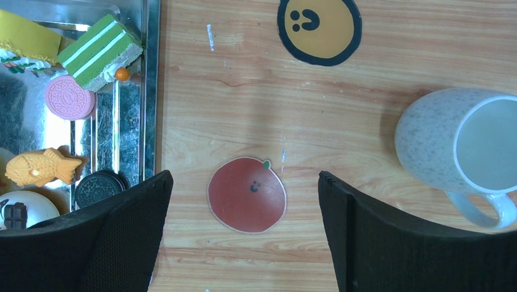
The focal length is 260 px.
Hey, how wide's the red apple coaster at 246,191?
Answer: Roughly 8 cm
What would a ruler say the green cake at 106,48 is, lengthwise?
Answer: Roughly 6 cm
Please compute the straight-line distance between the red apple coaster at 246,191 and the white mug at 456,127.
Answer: Roughly 19 cm
